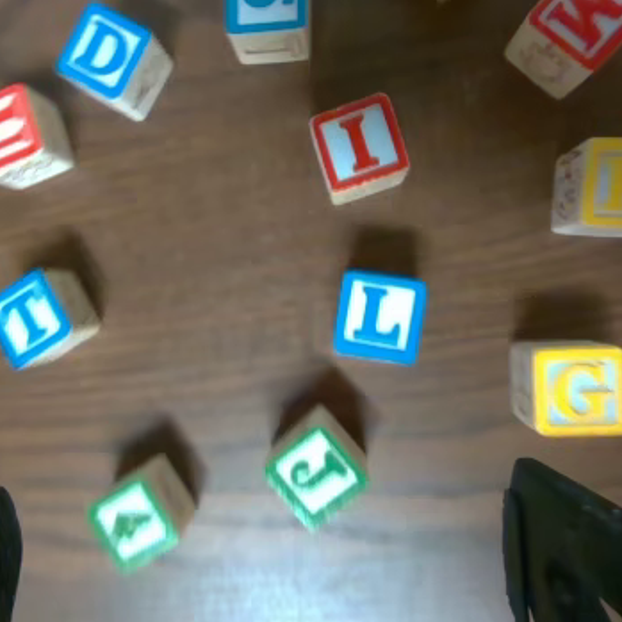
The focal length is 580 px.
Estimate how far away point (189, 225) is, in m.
0.252
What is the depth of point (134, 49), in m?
0.223
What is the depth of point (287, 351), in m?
0.247
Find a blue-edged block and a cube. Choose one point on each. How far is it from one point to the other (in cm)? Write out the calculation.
Blue-edged block: at (384, 298), depth ≈ 21.0 cm
Cube: at (114, 61), depth ≈ 22.4 cm
Offset across the image ≈ 13.7 cm
Depth offset = 22.4 − 21.0 = 1.4 cm
Distance = √(offset across the image² + depth offset²) = √(13.7² + 1.4²) = 13.8 cm
